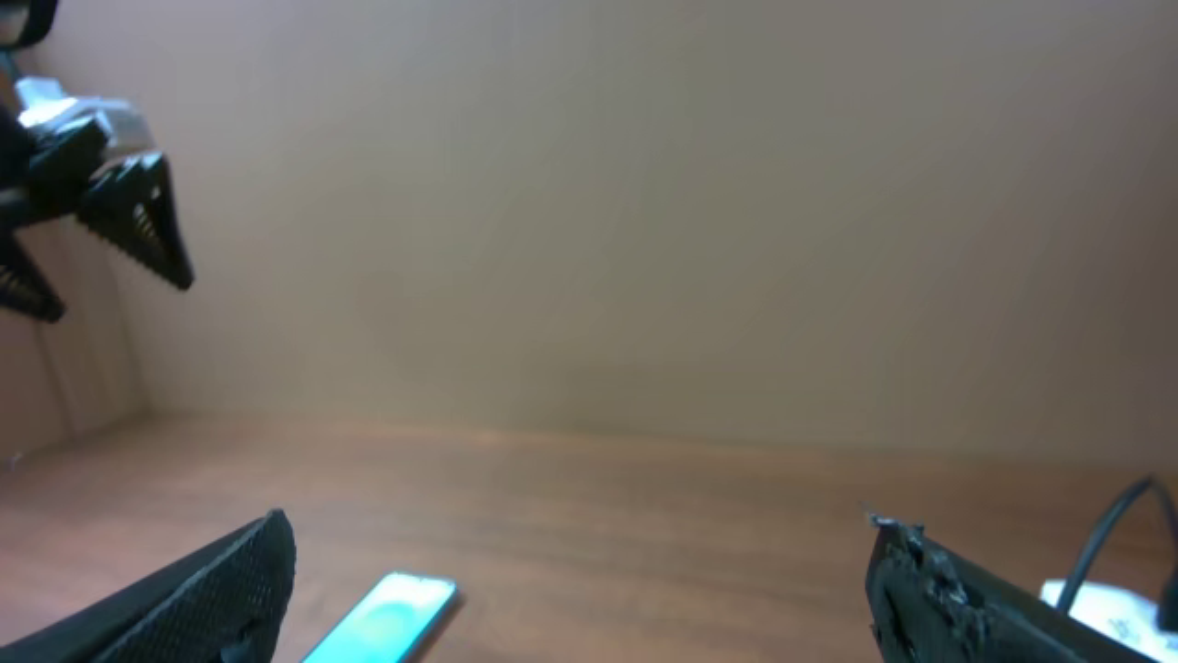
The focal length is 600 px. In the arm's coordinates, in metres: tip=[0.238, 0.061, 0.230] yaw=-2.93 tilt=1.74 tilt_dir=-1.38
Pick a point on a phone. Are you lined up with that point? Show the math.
Phone: at (381, 632)
Spot straight below the gripper: below the picture
Gap right in the picture ≈ -0.166 m
Gap up in the picture ≈ 0.265 m
Picture right, in the arm's axes = (cos(yaw), sin(yaw)) = (cos(-2.93), sin(-2.93)) = (-0.978, -0.210)
Picture up, in the arm's axes = (-sin(yaw), cos(yaw)) = (0.210, -0.978)
Move = gap right × picture right + gap up × picture up = -0.166 × (-0.978, -0.210) + 0.265 × (0.210, -0.978) = (0.218, -0.224) m
Goal = tip + move = (0.238, 0.061) + (0.218, -0.224) = (0.456, -0.163) m
Distance to move = √(0.218² + (-0.224)²) = 0.313 m
Lined up (within 0.02 m)? 0.313 ≥ 0.02, so no
